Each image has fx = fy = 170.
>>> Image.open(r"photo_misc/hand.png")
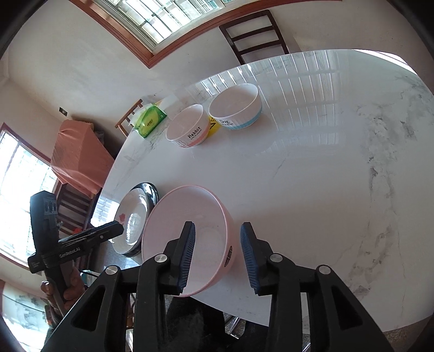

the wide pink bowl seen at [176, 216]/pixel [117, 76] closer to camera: the wide pink bowl seen at [176, 216]
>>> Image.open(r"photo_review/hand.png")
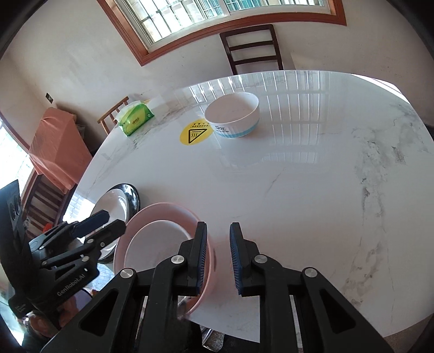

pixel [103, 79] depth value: 112.5 cm
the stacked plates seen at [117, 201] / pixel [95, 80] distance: 169.9 cm
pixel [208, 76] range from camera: 105.9 cm
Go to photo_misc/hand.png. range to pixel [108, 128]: 195.6 cm
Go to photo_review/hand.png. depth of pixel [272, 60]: 82.6 cm
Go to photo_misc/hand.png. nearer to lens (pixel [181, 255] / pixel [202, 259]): pixel [181, 255]
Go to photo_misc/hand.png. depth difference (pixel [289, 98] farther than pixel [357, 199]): 14.4 cm
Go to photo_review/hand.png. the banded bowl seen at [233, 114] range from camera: 35.7 cm
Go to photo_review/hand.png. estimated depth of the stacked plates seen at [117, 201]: 34.2 cm
